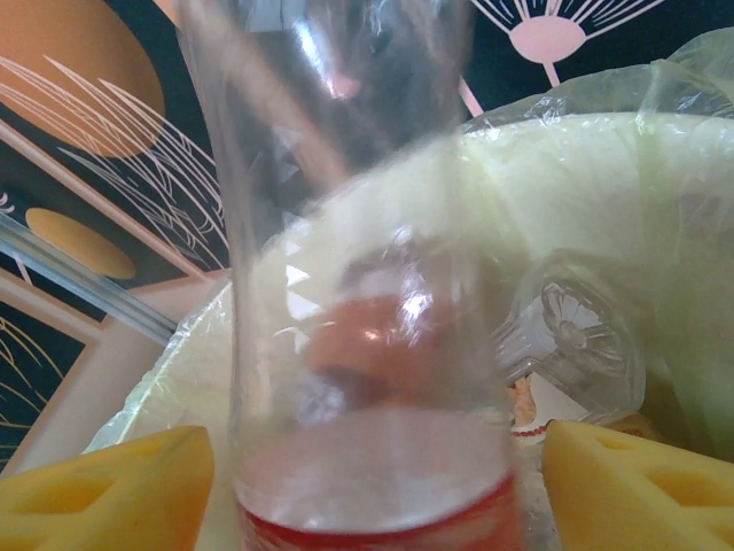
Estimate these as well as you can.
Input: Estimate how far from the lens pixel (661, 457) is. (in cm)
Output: 7.2
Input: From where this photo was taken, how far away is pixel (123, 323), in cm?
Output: 86.4
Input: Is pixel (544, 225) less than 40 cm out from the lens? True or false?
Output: True.
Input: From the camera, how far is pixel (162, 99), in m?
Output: 0.409
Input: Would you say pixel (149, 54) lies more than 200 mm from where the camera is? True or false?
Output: True.
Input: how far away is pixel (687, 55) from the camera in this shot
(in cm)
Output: 12.4
